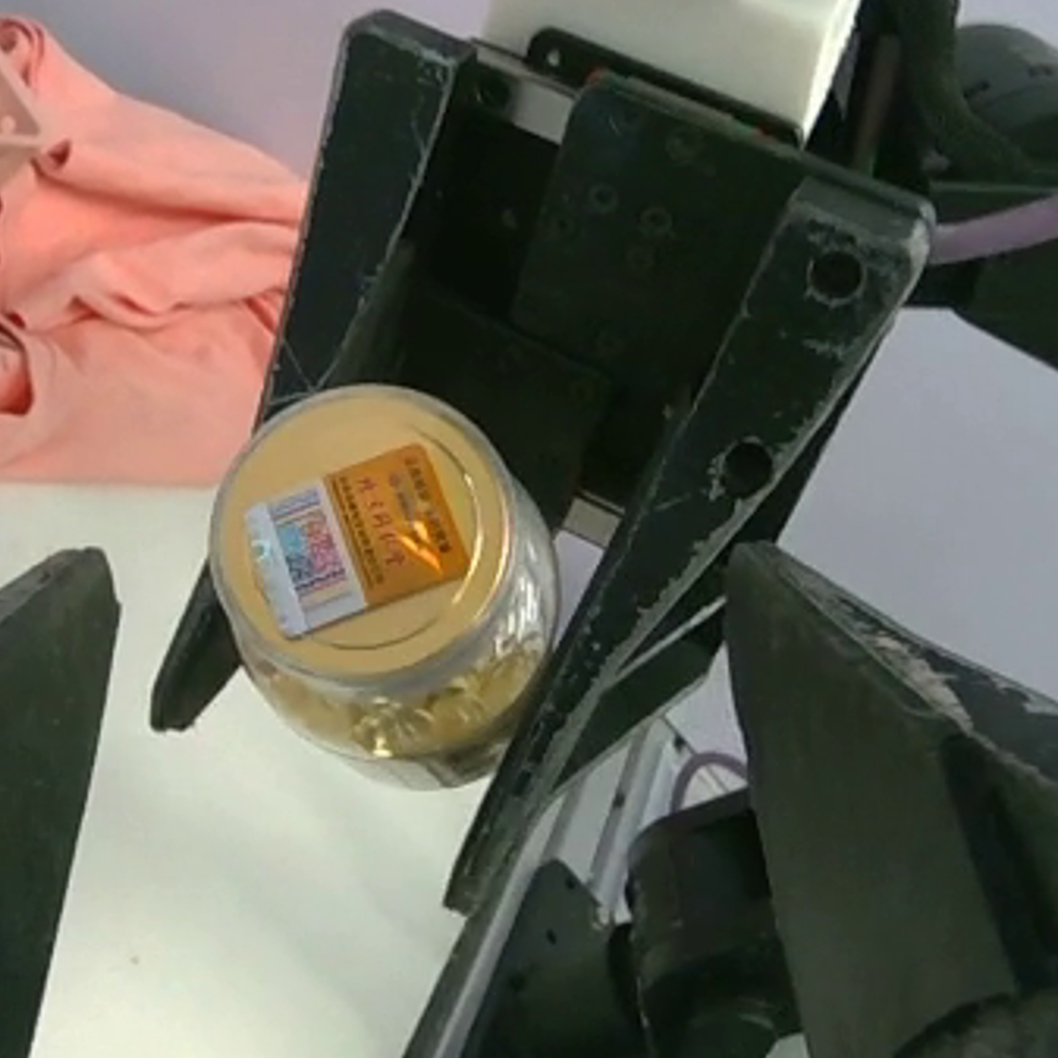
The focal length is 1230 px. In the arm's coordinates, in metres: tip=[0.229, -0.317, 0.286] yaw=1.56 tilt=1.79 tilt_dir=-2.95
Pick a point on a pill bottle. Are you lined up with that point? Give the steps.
Pill bottle: at (384, 557)
Going straight down, the gripper lands at: (403, 579)
Gap right in the picture ≈ -0.002 m
Gap up in the picture ≈ 0.004 m
Picture right, in the arm's axes = (cos(yaw), sin(yaw)) = (cos(1.56), sin(1.56)) = (0.011, 1.000)
Picture up, in the arm's axes = (-sin(yaw), cos(yaw)) = (-1.000, 0.011)
Move = gap right × picture right + gap up × picture up = -0.002 × (0.011, 1.000) + 0.004 × (-1.000, 0.011) = (-0.004, -0.002) m
New position = tip + move = (0.229, -0.317) + (-0.004, -0.002) = (0.225, -0.319) m
Distance to move = √((-0.004)² + (-0.002)²) = 0.004 m
Lined up (within 0.02 m)? 0.004 < 0.02, so yes
